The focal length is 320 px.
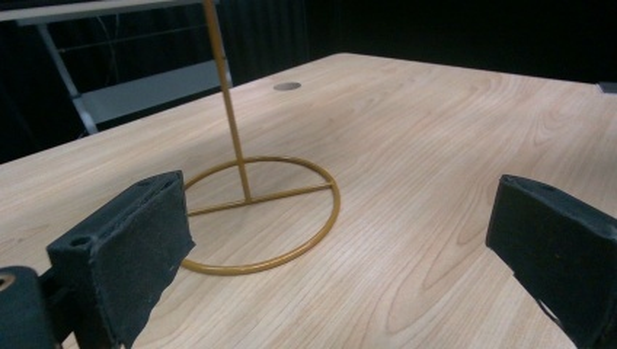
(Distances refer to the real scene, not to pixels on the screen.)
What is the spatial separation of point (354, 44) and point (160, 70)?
118.9cm

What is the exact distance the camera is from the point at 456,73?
0.561 meters

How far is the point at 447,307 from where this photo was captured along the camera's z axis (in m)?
0.184

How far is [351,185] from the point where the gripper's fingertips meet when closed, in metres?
0.185

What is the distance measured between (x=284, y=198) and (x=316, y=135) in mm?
130

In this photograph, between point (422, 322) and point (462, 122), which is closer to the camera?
point (422, 322)

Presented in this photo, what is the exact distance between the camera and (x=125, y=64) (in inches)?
68.96

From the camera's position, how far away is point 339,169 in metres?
0.321

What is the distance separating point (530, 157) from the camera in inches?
12.22

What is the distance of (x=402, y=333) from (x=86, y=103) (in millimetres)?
1751

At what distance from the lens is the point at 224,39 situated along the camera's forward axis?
227.6 cm

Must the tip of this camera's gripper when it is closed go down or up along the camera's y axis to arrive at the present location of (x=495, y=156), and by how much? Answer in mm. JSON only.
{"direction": "up", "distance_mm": 26}

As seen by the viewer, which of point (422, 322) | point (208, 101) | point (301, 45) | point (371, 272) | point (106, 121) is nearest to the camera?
point (422, 322)

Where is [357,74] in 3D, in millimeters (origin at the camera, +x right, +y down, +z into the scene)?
(92, -190, 598)

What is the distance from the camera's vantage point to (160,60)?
1.876m

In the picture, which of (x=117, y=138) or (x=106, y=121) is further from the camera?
(x=106, y=121)

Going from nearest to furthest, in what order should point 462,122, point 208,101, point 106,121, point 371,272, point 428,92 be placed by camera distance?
point 371,272, point 462,122, point 428,92, point 208,101, point 106,121

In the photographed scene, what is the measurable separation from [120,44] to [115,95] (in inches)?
14.02

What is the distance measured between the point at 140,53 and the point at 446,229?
6.617ft

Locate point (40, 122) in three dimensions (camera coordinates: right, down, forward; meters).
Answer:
(-1.371, -0.266, 1.598)

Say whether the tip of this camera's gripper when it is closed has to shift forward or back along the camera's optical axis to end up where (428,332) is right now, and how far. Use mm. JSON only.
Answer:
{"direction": "forward", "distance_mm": 59}

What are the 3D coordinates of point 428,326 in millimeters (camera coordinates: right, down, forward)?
(67, 85, 176)

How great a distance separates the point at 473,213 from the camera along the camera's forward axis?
250 millimetres

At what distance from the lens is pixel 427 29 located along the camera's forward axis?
1107mm

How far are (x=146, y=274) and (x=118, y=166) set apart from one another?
1.149ft

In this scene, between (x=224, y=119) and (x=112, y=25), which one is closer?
(x=224, y=119)

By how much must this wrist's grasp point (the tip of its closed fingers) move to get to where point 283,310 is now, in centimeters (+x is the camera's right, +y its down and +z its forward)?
(-2.5, 7.5, 7.8)
